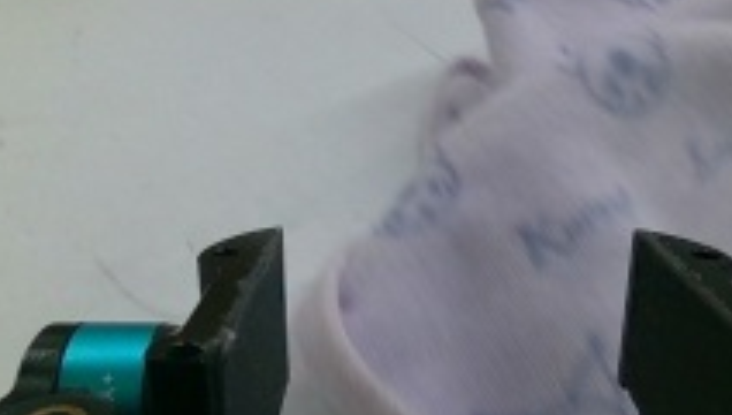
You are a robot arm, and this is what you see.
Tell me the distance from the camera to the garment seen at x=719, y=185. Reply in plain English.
In this image, the depth of the garment seen at x=719, y=185 is roughly 19.1 centimetres.

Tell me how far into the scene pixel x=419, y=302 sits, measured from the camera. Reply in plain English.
The distance between the camera and pixel x=419, y=302 comes out to 14.0 centimetres.

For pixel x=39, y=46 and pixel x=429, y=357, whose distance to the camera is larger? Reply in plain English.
Of pixel x=39, y=46 and pixel x=429, y=357, the one with the larger depth is pixel x=39, y=46.

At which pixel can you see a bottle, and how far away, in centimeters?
The camera can't see the bottle from here.

